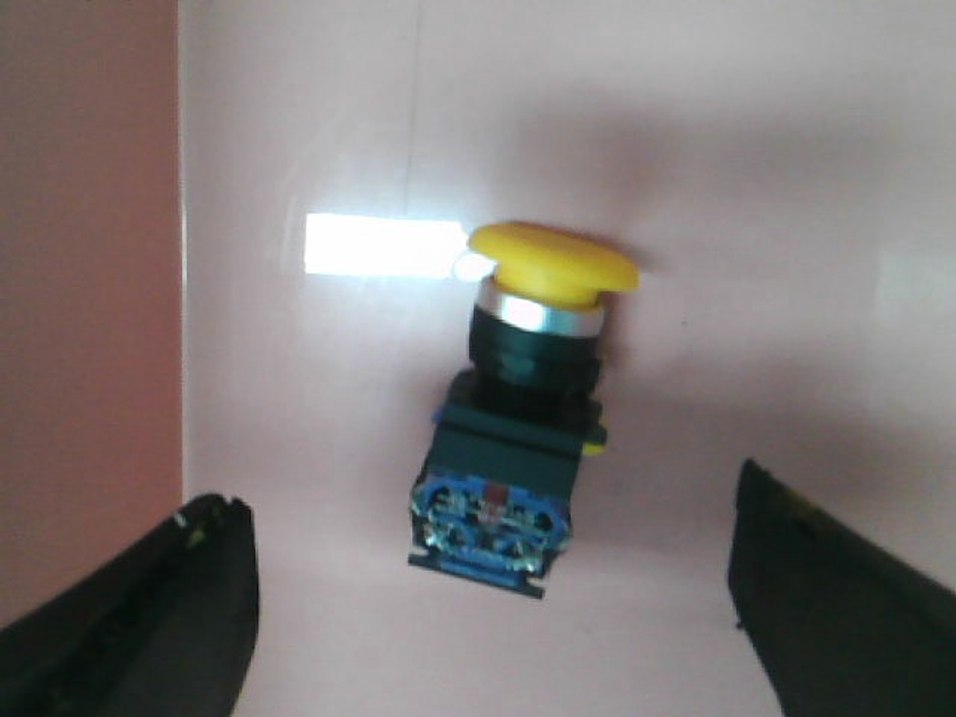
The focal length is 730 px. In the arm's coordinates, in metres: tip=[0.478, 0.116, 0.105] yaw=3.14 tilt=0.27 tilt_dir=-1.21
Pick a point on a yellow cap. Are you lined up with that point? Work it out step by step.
Yellow cap: at (553, 268)
Where the gripper would land: (509, 468)
Gap right in the picture ≈ 0.010 m
Gap up in the picture ≈ 0.042 m
Picture right, in the arm's axes = (cos(yaw), sin(yaw)) = (cos(3.14), sin(3.14)) = (-1.000, 0.002)
Picture up, in the arm's axes = (-sin(yaw), cos(yaw)) = (-0.002, -1.000)
Move = gap right · picture right + gap up · picture up = 0.010 · (-1.000, 0.002) + 0.042 · (-0.002, -1.000) = (-0.010, -0.042) m
New position = tip + move = (0.478, 0.116) + (-0.010, -0.042) = (0.468, 0.074) m
Distance to move = √((-0.010)² + (-0.042)²) = 0.043 m
Lined up (within 0.02 m)? 0.043 ≥ 0.02, so no
